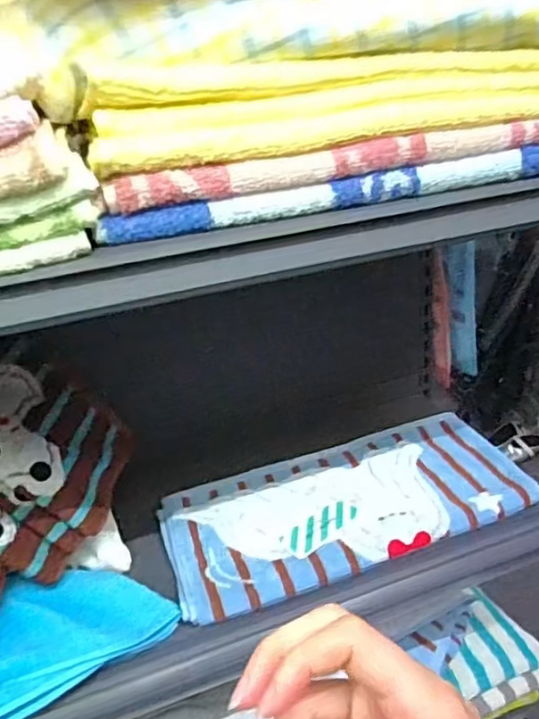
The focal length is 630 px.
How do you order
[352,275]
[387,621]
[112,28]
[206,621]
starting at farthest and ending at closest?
[352,275]
[387,621]
[206,621]
[112,28]

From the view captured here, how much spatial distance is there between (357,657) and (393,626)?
58.0 centimetres

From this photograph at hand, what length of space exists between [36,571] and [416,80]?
1.531 ft

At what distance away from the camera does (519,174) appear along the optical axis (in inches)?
16.60

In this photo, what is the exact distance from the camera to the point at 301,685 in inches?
7.80

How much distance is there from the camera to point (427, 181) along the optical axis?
0.410 meters

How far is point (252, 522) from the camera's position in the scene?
1.992ft

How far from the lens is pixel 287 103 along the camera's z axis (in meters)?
0.386

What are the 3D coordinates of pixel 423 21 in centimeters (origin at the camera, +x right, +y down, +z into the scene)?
(9.3, -19.3, 38.8)

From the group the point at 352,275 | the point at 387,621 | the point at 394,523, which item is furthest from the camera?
the point at 352,275

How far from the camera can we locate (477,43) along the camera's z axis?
1.342ft

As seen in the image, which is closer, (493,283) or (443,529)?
(443,529)

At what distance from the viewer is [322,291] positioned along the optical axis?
808 mm

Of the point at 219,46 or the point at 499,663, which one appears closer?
the point at 219,46

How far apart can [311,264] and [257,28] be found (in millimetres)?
128

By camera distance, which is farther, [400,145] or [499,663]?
[499,663]

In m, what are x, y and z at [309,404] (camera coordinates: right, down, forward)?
(0.056, 0.063, 0.832)

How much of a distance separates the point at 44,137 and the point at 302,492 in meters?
0.409

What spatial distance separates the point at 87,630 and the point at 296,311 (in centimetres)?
44.9

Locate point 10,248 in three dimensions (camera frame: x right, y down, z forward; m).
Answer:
(-0.128, -0.053, 0.354)

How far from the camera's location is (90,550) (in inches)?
23.34

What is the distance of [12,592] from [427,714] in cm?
44.2

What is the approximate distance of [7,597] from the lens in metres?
0.531
